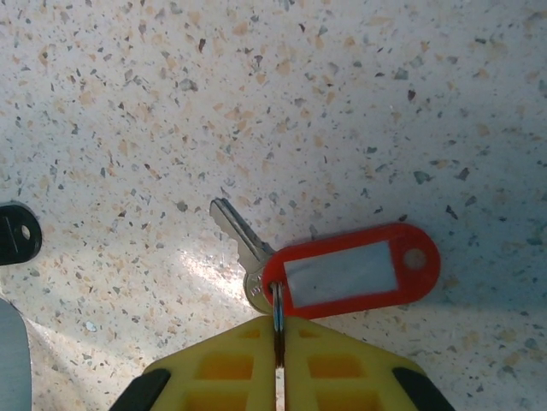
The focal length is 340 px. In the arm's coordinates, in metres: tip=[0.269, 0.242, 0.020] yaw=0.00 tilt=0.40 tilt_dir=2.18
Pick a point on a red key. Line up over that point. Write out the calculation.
Red key: pixel (350, 272)
Spot straight below the gripper: (288, 315)
Error right in the image ≈ 0.019 m
Error up in the image ≈ 0.015 m
Image right, in the arm's axes = (cos(yaw), sin(yaw)) = (cos(0.00), sin(0.00)) = (1.000, 0.000)
Image up, in the arm's axes = (-sin(yaw), cos(yaw)) = (0.000, 1.000)
Move = error right · image right + error up · image up = 0.019 · (1.000, 0.000) + 0.015 · (0.000, 1.000) = (0.019, 0.015) m
Target = tip + move = (0.269, 0.242) + (0.019, 0.015) = (0.288, 0.257) m
Length of the move = √(0.019² + 0.015²) = 0.024 m
Already lined up (within 0.02 m)? 0.024 ≥ 0.02, so no
